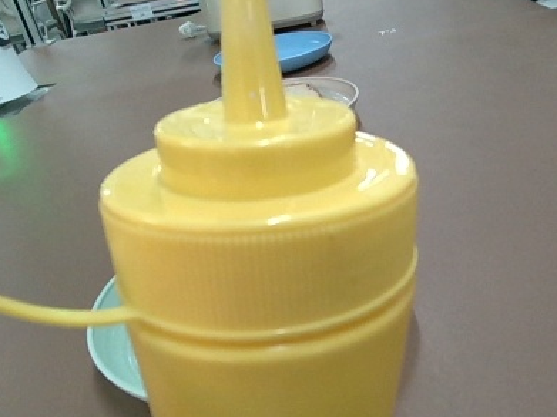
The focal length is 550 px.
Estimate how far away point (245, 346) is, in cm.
8.6
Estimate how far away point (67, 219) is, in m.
0.522
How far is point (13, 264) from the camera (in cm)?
46.4
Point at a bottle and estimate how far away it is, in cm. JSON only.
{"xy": [259, 231], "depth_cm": 7.9}
